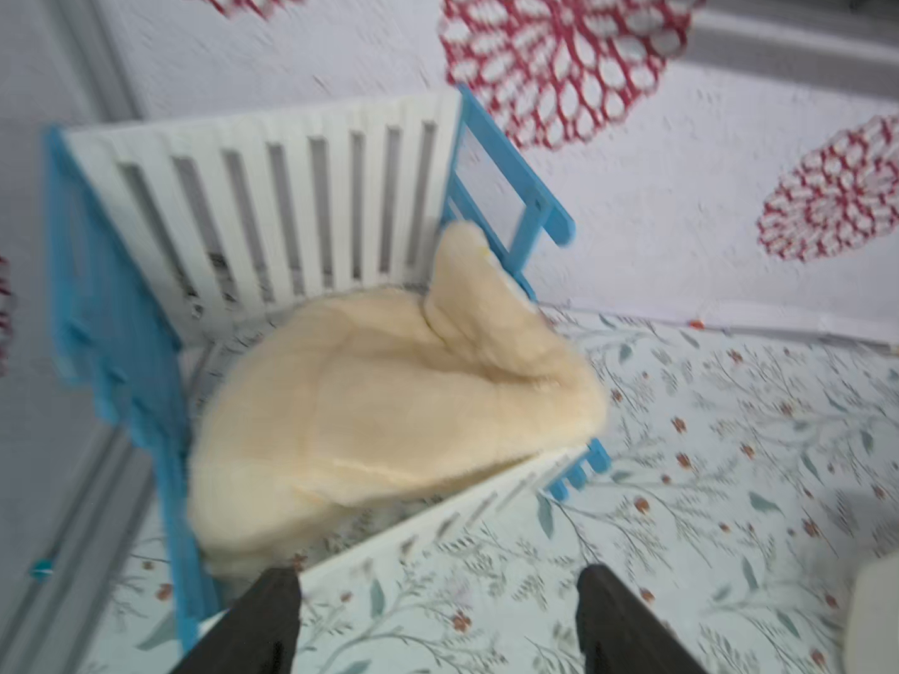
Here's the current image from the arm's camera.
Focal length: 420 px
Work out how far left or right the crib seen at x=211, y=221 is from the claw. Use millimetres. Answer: 194 millimetres left, roughly.
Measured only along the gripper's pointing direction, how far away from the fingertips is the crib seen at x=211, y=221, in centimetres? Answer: Roughly 29.6 centimetres.
